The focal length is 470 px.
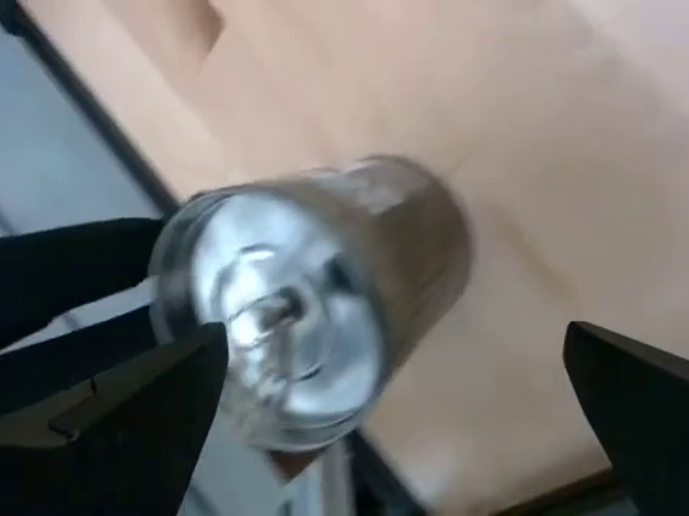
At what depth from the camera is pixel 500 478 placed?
20.4 centimetres

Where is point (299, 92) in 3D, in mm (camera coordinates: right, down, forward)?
(-19, -72, 200)

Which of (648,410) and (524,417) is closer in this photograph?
(648,410)

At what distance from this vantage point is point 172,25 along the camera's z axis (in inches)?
8.79

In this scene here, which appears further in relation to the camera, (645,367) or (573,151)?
(573,151)

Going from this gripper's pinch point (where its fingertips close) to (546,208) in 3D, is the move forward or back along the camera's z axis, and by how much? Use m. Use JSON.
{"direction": "forward", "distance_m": 0.056}

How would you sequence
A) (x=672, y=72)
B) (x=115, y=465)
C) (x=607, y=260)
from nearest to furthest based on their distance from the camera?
(x=115, y=465)
(x=672, y=72)
(x=607, y=260)

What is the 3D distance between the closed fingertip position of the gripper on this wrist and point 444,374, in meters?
0.105

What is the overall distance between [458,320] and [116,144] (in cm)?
21.1

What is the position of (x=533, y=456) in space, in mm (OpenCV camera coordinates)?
(80, 84, 194)

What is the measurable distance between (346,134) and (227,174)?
0.232ft

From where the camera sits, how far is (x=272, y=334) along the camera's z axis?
124 mm

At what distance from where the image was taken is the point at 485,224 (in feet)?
0.580

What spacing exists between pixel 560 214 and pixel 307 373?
0.345ft

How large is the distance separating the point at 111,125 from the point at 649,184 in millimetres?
263

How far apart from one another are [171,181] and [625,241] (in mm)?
216

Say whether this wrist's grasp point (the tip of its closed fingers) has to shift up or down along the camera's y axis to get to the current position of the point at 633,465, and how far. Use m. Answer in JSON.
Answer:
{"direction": "down", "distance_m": 0.019}

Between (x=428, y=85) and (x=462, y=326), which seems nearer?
(x=428, y=85)

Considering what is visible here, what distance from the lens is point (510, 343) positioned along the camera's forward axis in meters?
0.185

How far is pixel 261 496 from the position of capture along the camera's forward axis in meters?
1.522

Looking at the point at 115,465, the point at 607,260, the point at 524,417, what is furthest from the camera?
the point at 524,417

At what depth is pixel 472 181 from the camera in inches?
6.87

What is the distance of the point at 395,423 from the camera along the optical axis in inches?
8.83

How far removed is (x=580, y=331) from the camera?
0.100 metres

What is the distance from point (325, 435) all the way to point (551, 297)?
10.2cm

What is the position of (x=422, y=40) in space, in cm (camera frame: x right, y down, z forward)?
(2.9, -8.0, 16.9)

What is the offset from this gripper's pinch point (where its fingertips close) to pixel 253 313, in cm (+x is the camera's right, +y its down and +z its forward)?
(-3.6, -0.4, 1.5)
